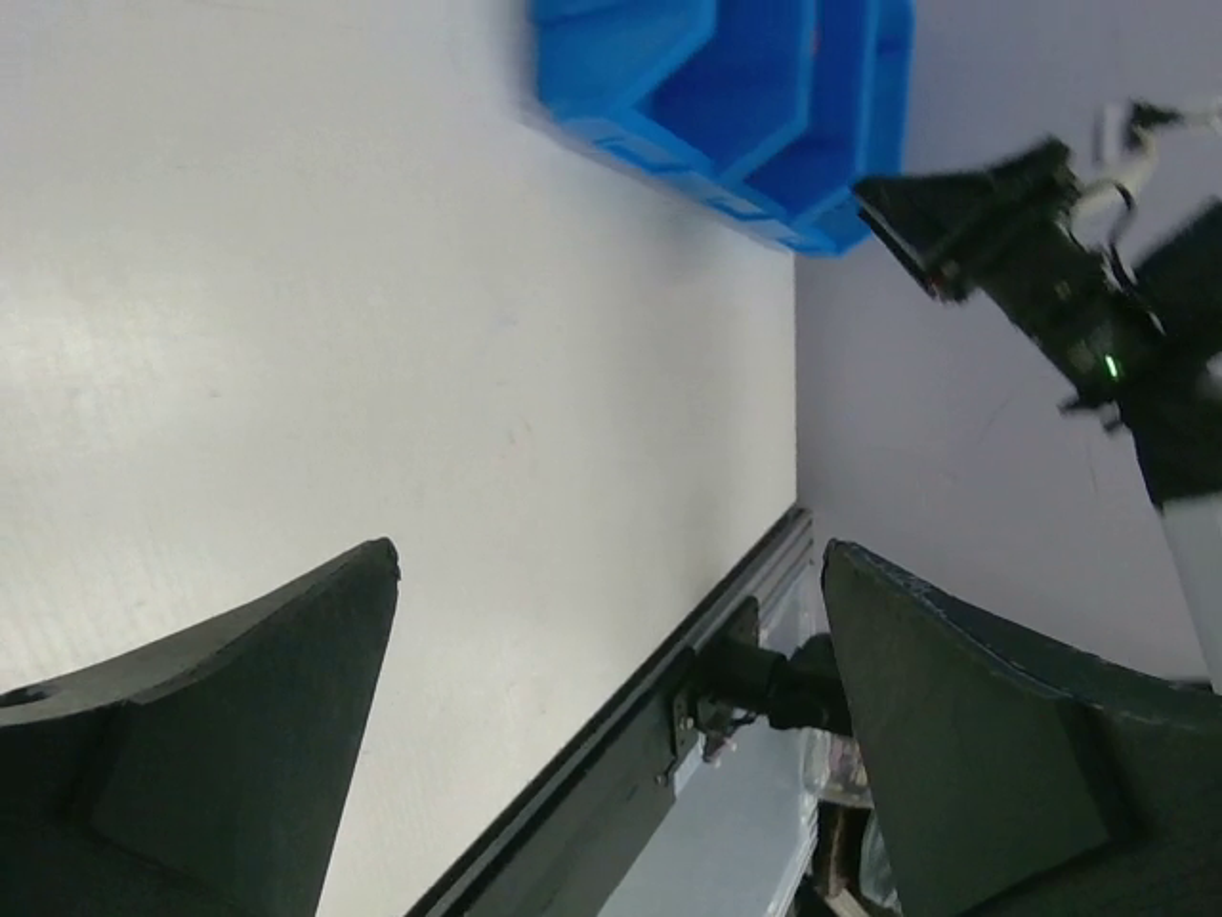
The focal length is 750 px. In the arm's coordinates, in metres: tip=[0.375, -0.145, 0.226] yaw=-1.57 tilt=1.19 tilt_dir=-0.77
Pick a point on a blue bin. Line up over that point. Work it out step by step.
Blue bin: at (757, 106)
Where the gripper would land: (82, 472)
Offset right in the image ≈ 0.374 m
Offset up in the image ≈ 0.200 m
Image right, in the arm's axes = (cos(yaw), sin(yaw)) = (cos(-1.57), sin(-1.57)) = (0.001, -1.000)
Image up, in the arm's axes = (-sin(yaw), cos(yaw)) = (1.000, 0.001)
Move = offset right × image right + offset up × image up = 0.374 × (0.001, -1.000) + 0.200 × (1.000, 0.001) = (0.200, -0.374) m
Target = tip + move = (0.375, -0.145) + (0.200, -0.374) = (0.575, -0.519) m
Length of the move = √(0.200² + (-0.374)²) = 0.424 m
Lined up before the move (within 0.02 m)? 0.424 ≥ 0.02, so no
